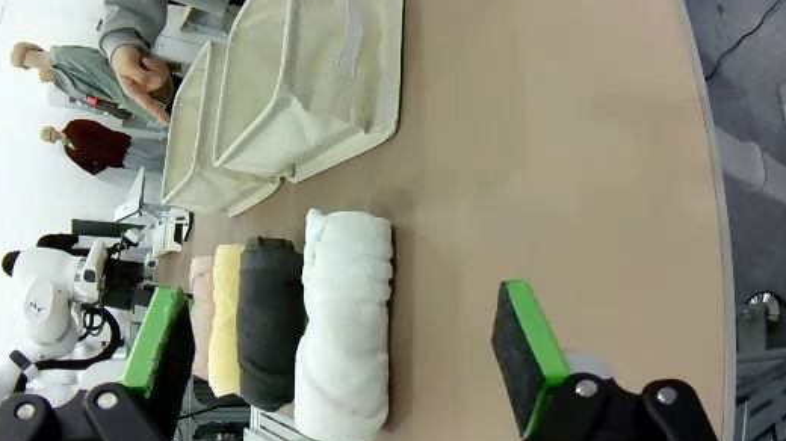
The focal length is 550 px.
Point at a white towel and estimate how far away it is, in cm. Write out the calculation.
Location: (345, 328)
Edges: (305, 326), (388, 329)
Span in pixels = sqrt((388 - 305)^2 + (329 - 326)^2) = 83 px
True span ≈ 7.5 cm
Depth = focal length * true span / span in pixels = 550 * 7.5 / 83 = 49.7 cm
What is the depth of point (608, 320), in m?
0.298
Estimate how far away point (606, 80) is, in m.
0.332
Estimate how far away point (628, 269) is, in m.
0.295
